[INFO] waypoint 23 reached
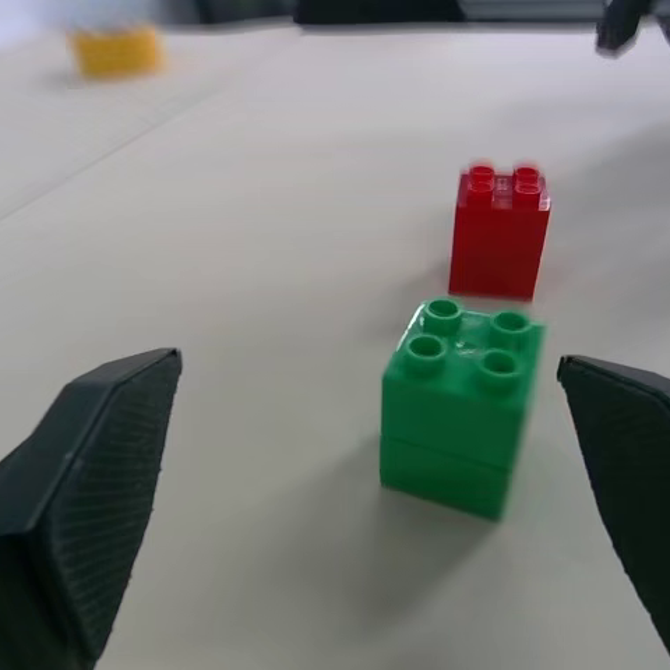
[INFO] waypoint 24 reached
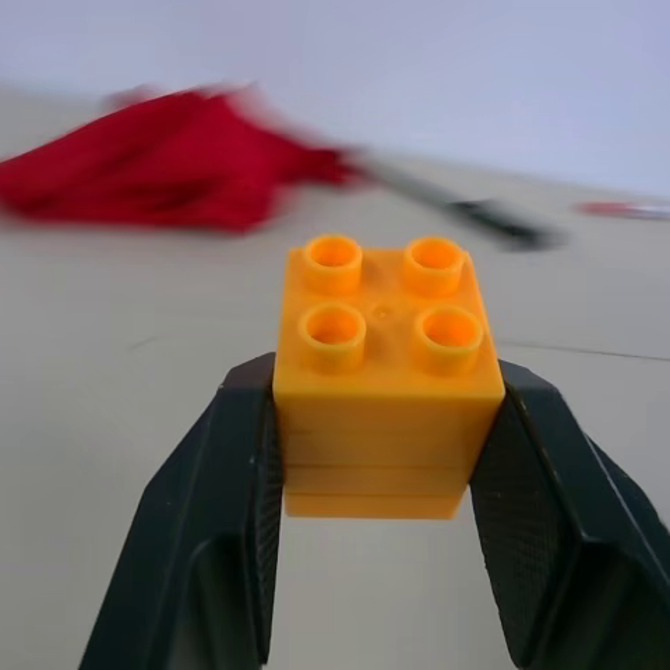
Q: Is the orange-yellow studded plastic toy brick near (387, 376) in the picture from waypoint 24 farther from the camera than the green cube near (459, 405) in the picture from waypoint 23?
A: no
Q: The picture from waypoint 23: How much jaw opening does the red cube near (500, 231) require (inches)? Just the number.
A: 1.3
